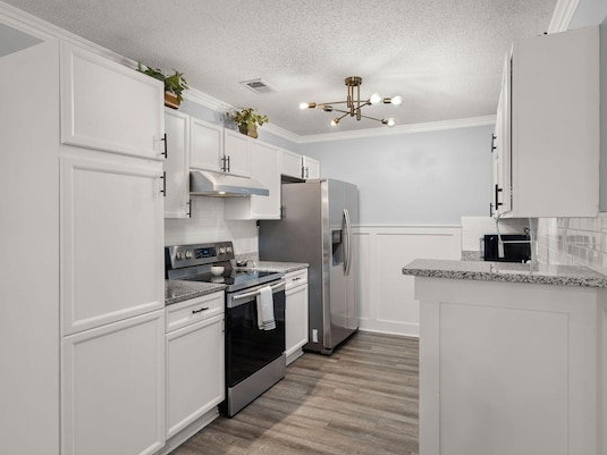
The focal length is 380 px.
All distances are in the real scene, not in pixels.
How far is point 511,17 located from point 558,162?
1207 mm

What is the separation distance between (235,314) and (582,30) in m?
2.47

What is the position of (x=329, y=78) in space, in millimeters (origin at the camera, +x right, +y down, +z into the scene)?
(212, -1207, 3098)

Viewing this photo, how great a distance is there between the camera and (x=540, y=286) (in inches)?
59.1

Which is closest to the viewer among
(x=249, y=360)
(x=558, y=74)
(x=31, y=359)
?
(x=558, y=74)

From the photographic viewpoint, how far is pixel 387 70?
9.66 feet

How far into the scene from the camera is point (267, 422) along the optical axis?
8.82 feet

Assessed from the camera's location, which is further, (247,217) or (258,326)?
(247,217)

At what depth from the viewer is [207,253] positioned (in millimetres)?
3502

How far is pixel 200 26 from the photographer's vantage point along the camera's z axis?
2263 mm

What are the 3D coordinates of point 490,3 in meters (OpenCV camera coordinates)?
(1.01, -1.21, 2.05)

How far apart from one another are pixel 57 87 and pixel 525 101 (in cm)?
199

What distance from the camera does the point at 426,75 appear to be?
10.0ft

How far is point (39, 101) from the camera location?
5.71ft

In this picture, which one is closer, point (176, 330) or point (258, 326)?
point (176, 330)

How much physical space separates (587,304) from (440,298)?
0.53 meters

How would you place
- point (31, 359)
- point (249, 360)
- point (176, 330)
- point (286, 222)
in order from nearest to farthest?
1. point (31, 359)
2. point (176, 330)
3. point (249, 360)
4. point (286, 222)

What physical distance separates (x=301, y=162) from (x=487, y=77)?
2.22 m

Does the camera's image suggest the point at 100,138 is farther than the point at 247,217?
No

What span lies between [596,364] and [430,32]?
197 centimetres

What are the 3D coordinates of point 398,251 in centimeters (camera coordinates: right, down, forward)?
(118, 29, 472)

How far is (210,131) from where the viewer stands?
316cm

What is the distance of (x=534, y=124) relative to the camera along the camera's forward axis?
1.50 m
